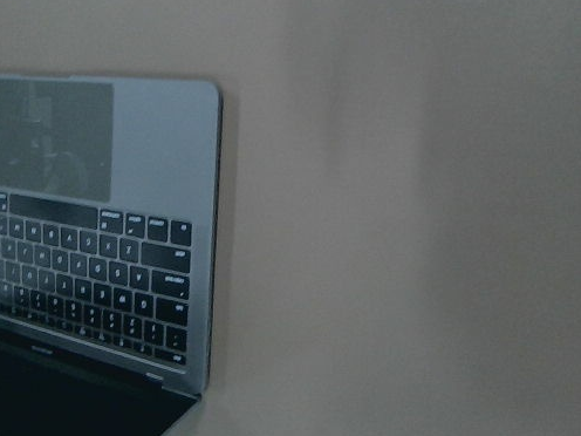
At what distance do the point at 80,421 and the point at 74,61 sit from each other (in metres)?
0.25

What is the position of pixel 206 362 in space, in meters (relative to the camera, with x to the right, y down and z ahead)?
(-0.056, 0.097, 0.369)

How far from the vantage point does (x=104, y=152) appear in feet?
1.26

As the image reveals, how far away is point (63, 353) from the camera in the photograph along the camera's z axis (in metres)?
0.43

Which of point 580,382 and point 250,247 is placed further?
point 250,247

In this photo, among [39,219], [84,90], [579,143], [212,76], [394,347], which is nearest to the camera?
[579,143]

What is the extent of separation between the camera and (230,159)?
13.80 inches

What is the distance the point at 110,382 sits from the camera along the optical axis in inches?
15.52

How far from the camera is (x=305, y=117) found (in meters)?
0.33

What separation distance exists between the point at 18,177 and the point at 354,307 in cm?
28.4

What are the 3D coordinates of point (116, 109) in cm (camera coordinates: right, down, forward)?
(-12.1, -7.6, 37.5)

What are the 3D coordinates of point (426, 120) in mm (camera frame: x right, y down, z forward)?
(75, -54, 294)

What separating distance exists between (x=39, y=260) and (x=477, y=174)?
0.33 meters

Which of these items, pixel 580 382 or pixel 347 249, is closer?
pixel 580 382

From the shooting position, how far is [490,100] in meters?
0.28

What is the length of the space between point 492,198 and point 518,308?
5.9 cm

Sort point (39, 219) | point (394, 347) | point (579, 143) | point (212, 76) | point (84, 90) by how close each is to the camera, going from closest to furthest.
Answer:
point (579, 143) → point (394, 347) → point (212, 76) → point (84, 90) → point (39, 219)

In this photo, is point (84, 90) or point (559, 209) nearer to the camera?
point (559, 209)

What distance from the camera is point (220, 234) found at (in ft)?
1.18

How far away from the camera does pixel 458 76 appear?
0.933 feet

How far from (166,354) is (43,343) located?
12.3 cm

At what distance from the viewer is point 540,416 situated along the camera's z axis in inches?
11.32

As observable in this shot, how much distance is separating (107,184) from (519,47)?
280 millimetres
